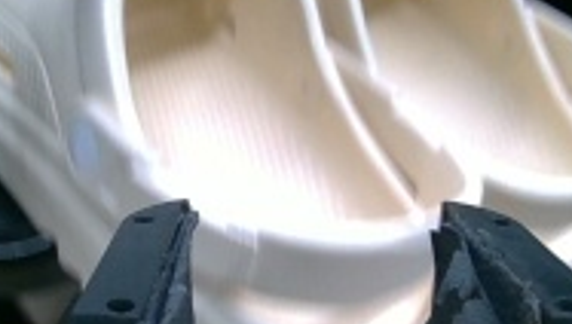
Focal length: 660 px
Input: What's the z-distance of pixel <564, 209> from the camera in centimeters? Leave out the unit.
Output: 19.9
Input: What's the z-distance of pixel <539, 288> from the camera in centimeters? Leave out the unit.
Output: 8.0
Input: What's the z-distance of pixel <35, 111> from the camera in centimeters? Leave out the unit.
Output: 19.9
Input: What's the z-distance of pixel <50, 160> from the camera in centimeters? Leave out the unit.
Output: 19.8
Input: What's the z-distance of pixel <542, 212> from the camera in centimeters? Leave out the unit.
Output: 19.9
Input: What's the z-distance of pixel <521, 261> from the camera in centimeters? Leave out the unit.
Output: 8.8
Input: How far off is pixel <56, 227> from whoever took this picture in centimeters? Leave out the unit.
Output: 21.2
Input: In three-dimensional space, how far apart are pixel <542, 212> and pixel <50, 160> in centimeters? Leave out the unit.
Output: 14.8
